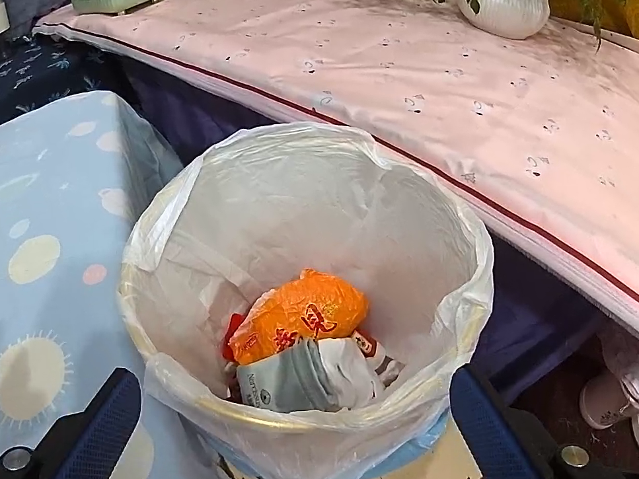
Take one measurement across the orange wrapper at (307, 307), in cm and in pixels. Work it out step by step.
Real span ≈ 13.0 cm
Edges: (238, 327), (362, 293)
Apparent span = √((362 - 238)² + (327 - 293)²) = 129 px
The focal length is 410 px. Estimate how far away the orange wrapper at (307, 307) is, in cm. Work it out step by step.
Distance = focal length × real span / apparent span = 410 × 13.0 / 129 = 41.3 cm
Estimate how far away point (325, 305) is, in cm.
40.1
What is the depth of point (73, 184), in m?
0.343
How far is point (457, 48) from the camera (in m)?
0.458
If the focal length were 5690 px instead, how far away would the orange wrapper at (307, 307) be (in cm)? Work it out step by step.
Distance = focal length × real span / apparent span = 5690 × 13.0 / 129 = 573.4 cm
